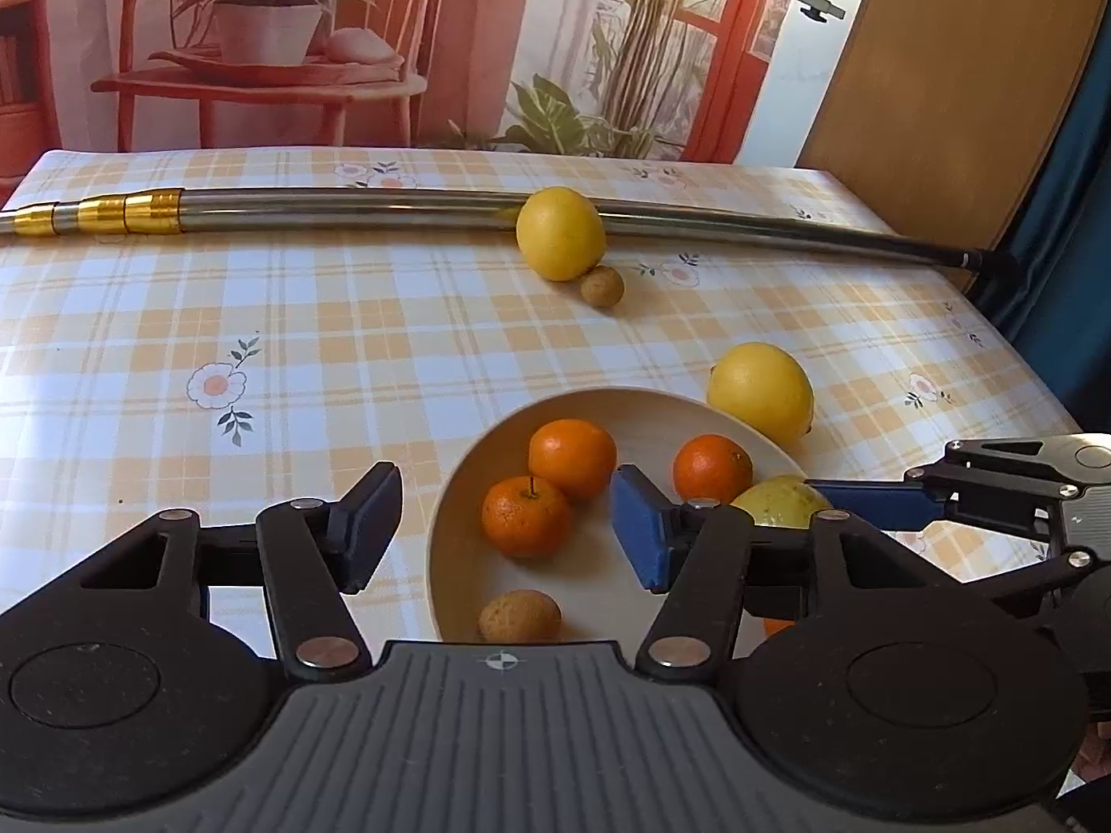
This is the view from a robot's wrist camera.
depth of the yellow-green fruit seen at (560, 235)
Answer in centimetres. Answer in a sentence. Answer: It's about 36.3 cm away.
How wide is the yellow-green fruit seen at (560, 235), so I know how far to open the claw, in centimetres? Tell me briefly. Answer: About 5.4 cm across.
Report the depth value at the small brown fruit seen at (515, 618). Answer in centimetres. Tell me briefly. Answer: 19.7 cm, roughly.
